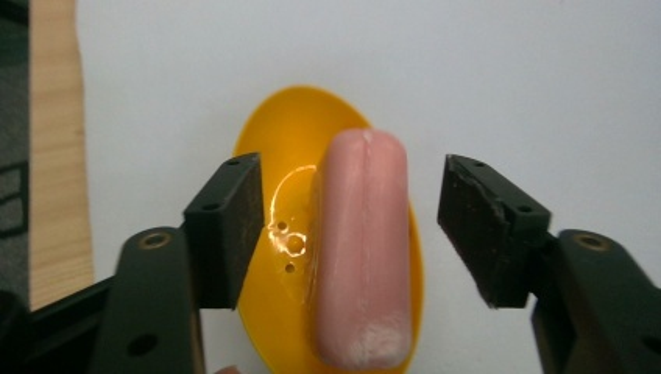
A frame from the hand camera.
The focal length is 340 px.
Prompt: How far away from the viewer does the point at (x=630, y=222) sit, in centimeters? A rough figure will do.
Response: 20 centimeters.

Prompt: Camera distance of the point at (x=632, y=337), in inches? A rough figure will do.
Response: 2 inches.

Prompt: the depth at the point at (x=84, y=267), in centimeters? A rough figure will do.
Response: 17 centimeters.

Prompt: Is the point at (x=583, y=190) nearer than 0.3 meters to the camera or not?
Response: Yes.

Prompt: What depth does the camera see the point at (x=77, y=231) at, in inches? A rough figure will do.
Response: 7 inches.

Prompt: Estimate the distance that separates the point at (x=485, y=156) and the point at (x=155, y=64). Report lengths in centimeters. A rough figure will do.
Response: 22 centimeters.

